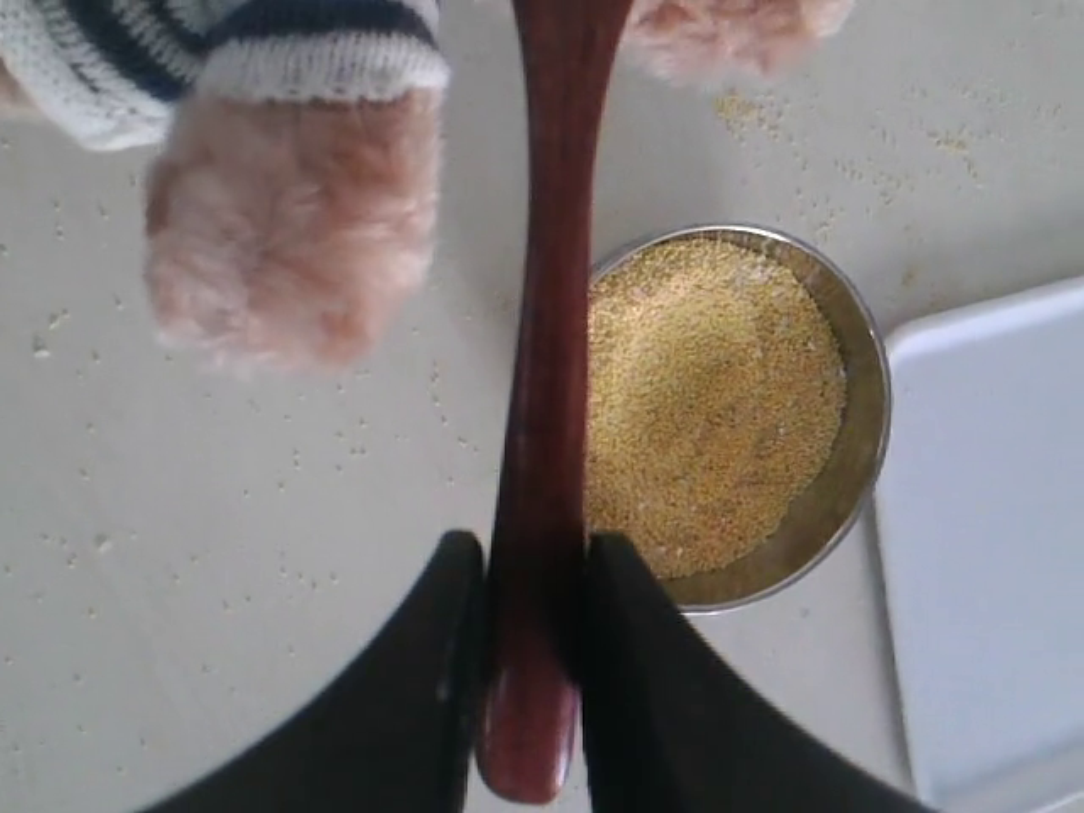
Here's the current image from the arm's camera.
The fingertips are 21.7 cm off the floor.
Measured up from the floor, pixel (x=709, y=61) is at 15.2 cm.
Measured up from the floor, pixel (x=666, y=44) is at 15.4 cm.
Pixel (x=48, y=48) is 15.4 cm above the floor.
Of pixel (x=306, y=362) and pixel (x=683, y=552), pixel (x=306, y=362) is higher.
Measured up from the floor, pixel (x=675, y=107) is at 0.0 cm.
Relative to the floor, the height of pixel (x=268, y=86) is 17.4 cm.
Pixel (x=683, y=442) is 3.2 cm above the floor.
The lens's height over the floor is 32.9 cm.
